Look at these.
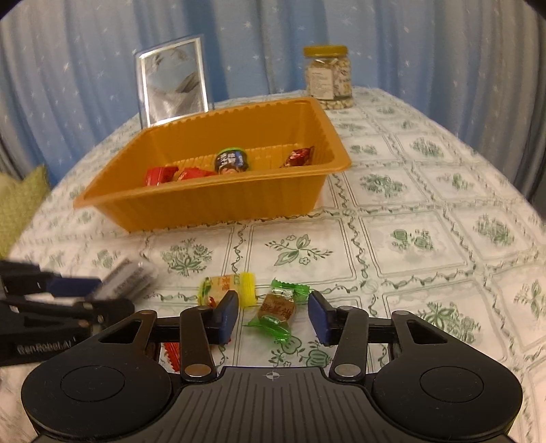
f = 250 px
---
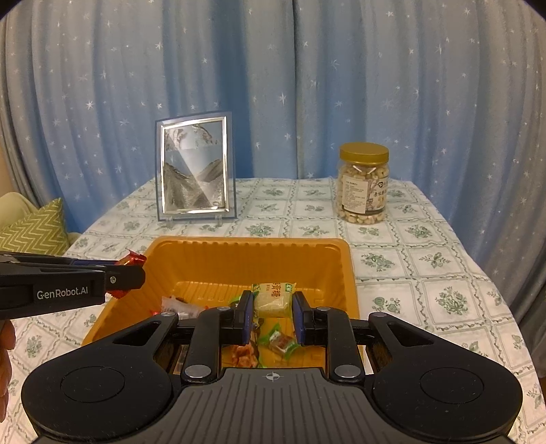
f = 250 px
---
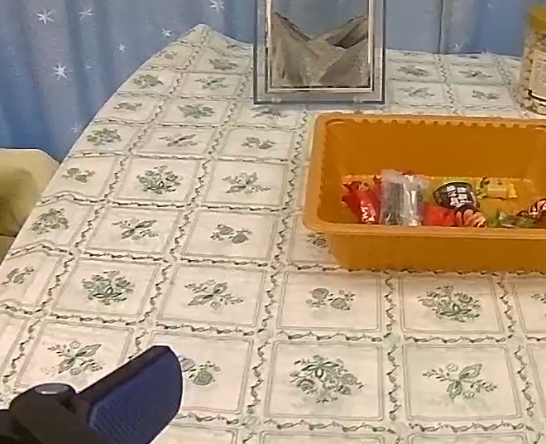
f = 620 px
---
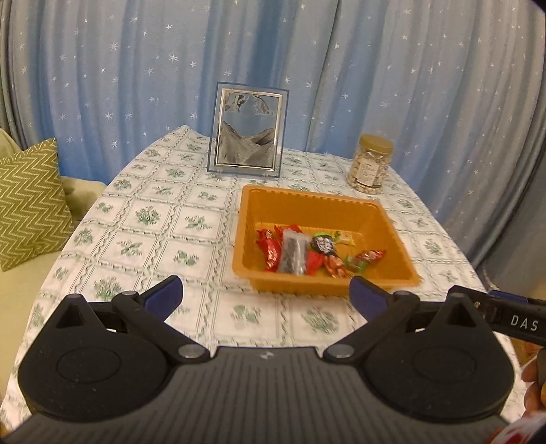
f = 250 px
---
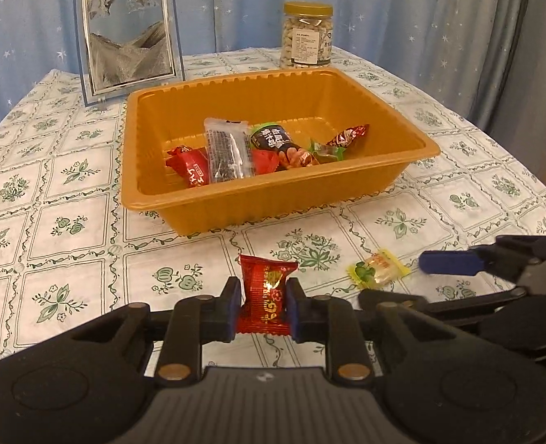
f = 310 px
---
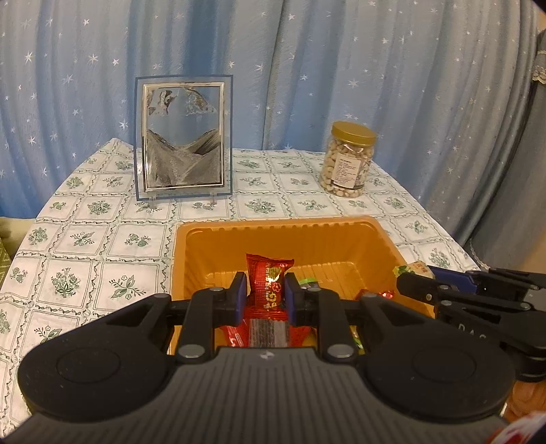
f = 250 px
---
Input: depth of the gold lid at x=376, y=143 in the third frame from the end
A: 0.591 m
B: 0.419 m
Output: A
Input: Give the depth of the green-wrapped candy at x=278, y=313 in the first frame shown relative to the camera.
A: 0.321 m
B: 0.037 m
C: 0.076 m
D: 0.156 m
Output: D
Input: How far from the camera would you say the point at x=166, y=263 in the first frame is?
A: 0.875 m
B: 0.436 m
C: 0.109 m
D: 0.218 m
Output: D
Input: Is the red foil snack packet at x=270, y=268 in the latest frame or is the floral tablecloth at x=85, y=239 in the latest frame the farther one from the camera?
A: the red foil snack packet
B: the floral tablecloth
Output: B
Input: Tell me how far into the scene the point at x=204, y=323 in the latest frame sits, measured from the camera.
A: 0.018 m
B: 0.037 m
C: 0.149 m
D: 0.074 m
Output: D
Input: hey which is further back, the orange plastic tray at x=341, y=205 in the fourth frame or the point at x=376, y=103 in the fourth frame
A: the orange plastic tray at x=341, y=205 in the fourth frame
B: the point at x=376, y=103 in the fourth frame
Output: B
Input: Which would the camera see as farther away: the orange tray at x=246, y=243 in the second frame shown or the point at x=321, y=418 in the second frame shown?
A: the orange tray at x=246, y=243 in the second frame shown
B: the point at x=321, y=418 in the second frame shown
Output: A
